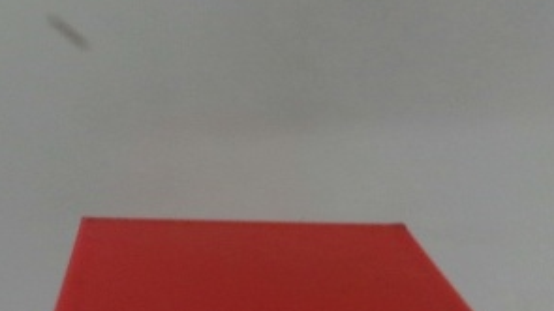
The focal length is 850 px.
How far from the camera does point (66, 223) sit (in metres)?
0.20

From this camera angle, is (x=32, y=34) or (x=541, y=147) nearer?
(x=32, y=34)

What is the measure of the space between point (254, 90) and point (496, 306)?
8.2 cm

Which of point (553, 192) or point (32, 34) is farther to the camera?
point (553, 192)

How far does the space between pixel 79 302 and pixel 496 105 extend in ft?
0.43

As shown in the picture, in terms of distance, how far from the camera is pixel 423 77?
0.20 meters

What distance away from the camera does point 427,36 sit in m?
0.20

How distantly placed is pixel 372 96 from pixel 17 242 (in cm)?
9.1

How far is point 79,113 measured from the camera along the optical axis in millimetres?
196

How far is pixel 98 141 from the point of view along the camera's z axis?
197mm

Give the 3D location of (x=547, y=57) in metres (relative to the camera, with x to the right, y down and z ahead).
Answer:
(0.063, -0.023, 0.208)

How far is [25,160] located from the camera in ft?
0.64

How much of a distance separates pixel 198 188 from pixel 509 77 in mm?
78

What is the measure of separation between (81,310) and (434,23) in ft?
0.42

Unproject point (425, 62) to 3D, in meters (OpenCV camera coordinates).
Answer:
(0.035, -0.022, 0.204)

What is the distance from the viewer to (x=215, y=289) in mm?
114

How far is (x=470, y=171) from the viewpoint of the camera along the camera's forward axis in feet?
0.69

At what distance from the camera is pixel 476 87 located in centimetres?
20.7

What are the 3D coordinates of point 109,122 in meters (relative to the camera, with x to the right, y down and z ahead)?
(-0.039, -0.008, 0.197)
